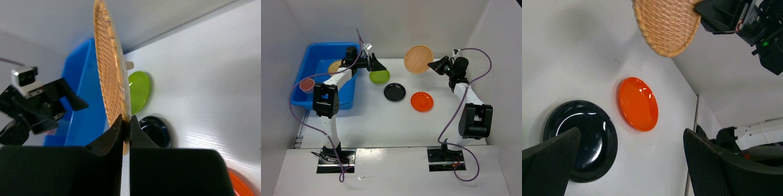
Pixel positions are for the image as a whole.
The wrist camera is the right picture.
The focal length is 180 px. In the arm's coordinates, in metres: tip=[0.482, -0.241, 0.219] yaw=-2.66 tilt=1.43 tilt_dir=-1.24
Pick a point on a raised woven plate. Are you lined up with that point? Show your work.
Raised woven plate: pixel (667, 25)
Going straight down, the gripper lands at: (542, 163)
Gap right in the picture: about 0.063 m
Gap up in the picture: about 0.185 m
Picture right, in the arm's axes = (cos(yaw), sin(yaw)) = (cos(-2.66), sin(-2.66)) = (-0.886, -0.463)
Picture up, in the arm's axes = (-sin(yaw), cos(yaw)) = (0.463, -0.886)
Move = gap right * picture right + gap up * picture up = 0.063 * (-0.886, -0.463) + 0.185 * (0.463, -0.886) = (0.030, -0.193) m
Target = tip + move = (0.482, -0.241) + (0.030, -0.193) = (0.512, -0.434) m
Distance to move = sqrt(0.030^2 + (-0.193)^2) = 0.195 m
Lined up (within 0.02 m)? 0.195 >= 0.02, so no
